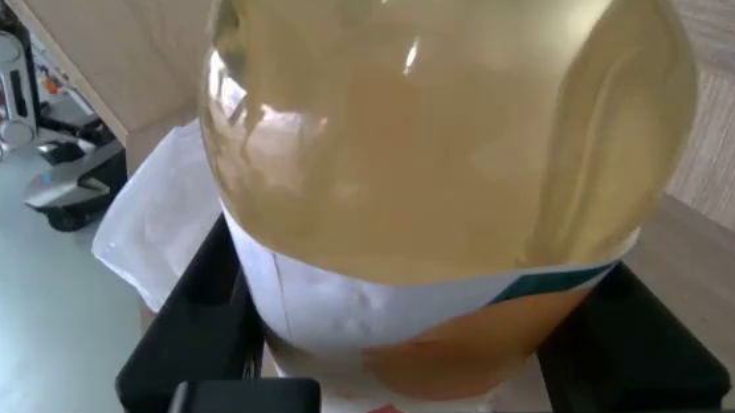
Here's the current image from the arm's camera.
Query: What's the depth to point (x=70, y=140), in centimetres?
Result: 191.1
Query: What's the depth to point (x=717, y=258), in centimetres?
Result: 34.7
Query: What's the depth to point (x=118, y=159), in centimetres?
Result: 179.8
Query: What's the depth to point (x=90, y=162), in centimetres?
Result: 178.0
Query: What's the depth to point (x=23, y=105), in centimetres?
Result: 163.4
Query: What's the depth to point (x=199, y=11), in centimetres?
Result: 65.9
